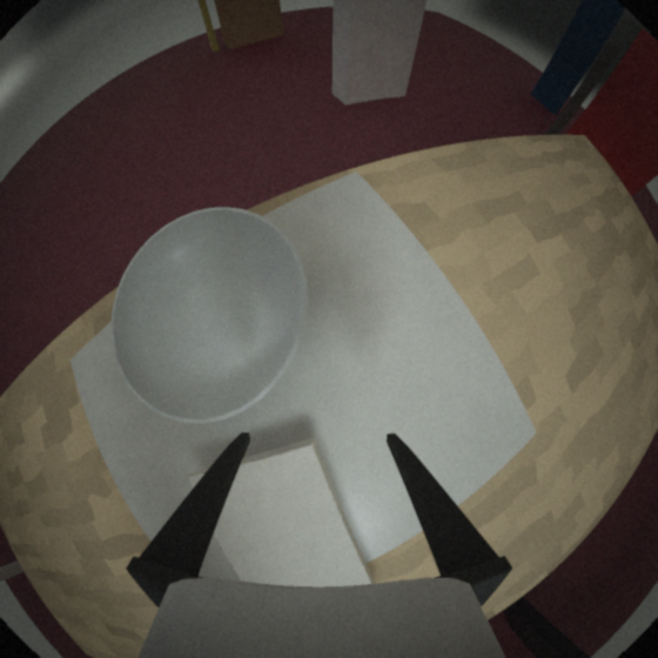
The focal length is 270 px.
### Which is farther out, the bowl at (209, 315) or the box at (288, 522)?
The bowl

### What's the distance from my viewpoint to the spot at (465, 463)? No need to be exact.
203 mm

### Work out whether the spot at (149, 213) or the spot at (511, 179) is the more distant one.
The spot at (149, 213)

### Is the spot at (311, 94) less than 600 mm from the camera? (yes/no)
No

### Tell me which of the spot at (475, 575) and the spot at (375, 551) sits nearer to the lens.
The spot at (475, 575)

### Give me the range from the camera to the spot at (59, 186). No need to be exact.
1137 mm

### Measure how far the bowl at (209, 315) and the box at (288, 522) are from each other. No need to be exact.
185 mm

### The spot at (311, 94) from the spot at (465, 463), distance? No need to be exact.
1838 mm

